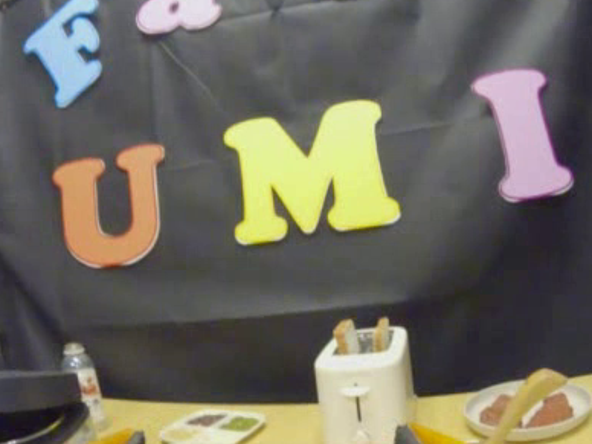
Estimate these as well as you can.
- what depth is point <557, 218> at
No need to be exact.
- Roughly 95 centimetres.
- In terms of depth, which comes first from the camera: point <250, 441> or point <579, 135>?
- Should be point <250, 441>.
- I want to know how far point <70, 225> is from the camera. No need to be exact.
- It's 115 centimetres away.
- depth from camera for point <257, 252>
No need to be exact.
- Estimated at 107 centimetres.
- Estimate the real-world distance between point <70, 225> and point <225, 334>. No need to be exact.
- Just about 50 centimetres.
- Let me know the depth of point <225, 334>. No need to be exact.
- That's 106 centimetres.
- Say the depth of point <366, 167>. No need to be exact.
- 105 centimetres or so.
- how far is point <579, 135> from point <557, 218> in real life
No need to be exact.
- I'd say 22 centimetres.
